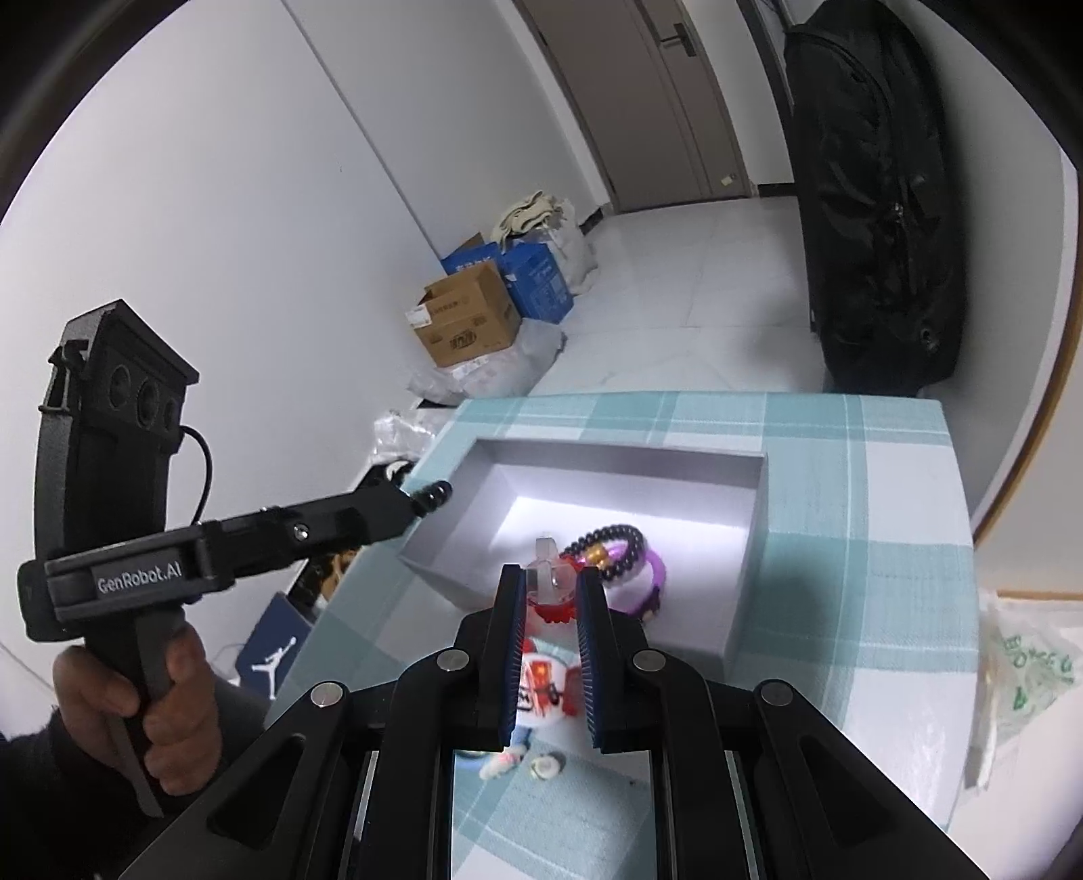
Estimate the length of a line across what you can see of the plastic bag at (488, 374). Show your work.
Actual size ≈ 44.6 cm
Edge pixels: (433, 402), (564, 337)
Size in the image = √((564 - 433)² + (402 - 337)²) = 146 px
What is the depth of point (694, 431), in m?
0.288
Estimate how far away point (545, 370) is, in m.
1.221
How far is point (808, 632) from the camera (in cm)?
16.5
